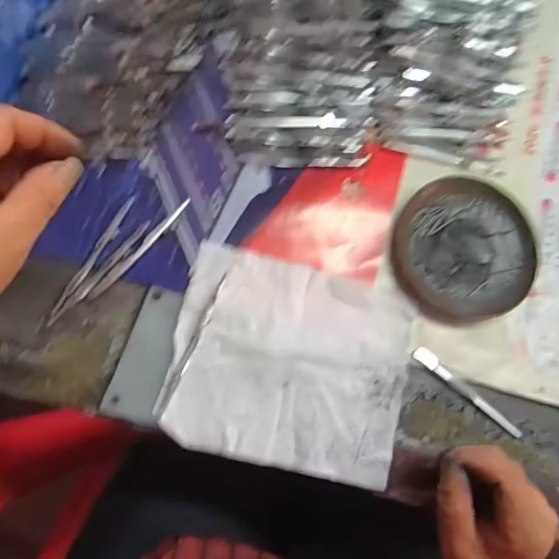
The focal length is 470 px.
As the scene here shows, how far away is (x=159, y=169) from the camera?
0.39 m

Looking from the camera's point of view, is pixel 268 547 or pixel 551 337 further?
pixel 268 547

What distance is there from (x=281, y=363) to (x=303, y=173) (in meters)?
0.16

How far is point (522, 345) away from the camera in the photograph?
0.37 meters

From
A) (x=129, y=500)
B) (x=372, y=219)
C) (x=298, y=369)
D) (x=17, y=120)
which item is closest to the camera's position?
(x=17, y=120)

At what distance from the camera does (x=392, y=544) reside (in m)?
0.53

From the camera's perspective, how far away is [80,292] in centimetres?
35.5

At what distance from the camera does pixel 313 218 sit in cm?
38.4

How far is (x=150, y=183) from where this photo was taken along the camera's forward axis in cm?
38.4

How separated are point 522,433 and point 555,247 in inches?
6.35

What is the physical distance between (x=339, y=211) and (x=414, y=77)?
5.35 inches

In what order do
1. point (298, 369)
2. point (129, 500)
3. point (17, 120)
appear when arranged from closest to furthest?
1. point (17, 120)
2. point (298, 369)
3. point (129, 500)

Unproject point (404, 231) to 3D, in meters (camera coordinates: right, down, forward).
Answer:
(0.103, -0.039, 0.379)

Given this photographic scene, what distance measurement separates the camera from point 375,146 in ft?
1.33

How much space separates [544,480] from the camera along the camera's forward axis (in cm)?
34.2

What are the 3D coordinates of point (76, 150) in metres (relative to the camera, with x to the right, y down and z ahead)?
(-0.110, -0.070, 0.264)

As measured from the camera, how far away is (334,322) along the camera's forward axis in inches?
14.12

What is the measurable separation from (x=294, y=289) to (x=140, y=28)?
23.7 cm

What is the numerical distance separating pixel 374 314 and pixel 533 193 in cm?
18.4

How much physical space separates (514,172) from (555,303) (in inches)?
4.73

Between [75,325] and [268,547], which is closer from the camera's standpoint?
[75,325]

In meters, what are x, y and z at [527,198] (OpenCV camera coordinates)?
(0.216, -0.070, 0.399)

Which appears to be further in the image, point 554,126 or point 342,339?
point 554,126
